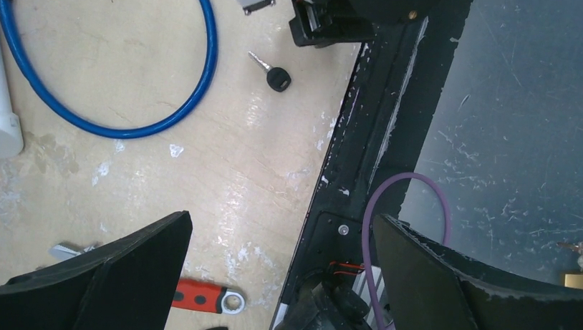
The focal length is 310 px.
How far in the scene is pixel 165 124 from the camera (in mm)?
371

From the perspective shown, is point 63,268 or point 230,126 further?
point 230,126

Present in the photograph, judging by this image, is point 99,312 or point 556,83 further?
point 556,83

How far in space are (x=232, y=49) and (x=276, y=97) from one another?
0.079 metres

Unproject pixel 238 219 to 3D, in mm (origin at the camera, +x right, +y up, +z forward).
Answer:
(-67, -69, 390)

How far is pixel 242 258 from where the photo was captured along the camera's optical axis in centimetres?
39.3

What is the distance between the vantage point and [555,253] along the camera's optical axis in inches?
15.68

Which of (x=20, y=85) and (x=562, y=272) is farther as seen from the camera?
(x=562, y=272)

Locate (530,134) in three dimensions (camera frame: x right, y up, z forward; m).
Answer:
(0.308, 0.039, 0.388)

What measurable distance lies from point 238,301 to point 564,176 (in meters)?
0.456

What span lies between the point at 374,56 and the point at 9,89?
440 mm

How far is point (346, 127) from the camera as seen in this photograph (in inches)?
15.11

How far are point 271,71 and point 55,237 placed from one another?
338mm

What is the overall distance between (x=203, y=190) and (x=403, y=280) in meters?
0.318

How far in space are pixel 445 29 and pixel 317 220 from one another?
285mm

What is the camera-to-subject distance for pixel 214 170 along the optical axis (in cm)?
38.5

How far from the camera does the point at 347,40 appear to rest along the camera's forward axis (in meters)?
0.286

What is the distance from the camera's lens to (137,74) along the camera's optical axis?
0.375 meters

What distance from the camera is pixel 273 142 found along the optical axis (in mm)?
385

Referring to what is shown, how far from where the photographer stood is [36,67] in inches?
14.61

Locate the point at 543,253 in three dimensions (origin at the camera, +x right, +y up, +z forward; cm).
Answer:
(33.6, -11.9, 39.8)

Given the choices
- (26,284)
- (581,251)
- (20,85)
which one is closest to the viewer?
(26,284)

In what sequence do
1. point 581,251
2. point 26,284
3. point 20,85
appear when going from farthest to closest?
1. point 581,251
2. point 20,85
3. point 26,284
